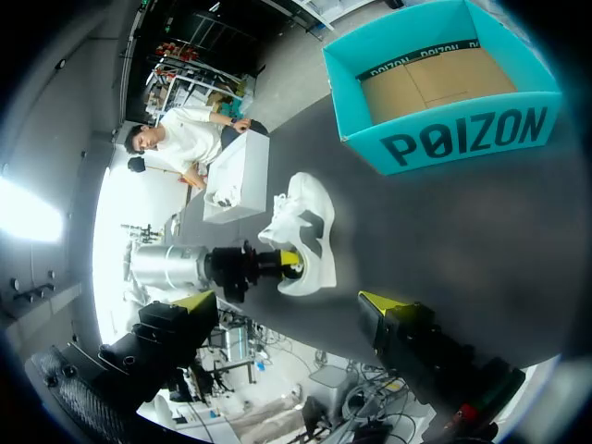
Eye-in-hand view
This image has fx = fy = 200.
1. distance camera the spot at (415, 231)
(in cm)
29.9 cm.
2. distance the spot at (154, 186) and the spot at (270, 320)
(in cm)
501.5 cm.
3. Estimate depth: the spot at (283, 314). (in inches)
20.9 in.
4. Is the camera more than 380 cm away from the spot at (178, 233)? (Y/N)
N.
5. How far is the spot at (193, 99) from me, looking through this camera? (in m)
2.563 m.
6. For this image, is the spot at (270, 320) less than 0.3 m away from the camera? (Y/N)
N.
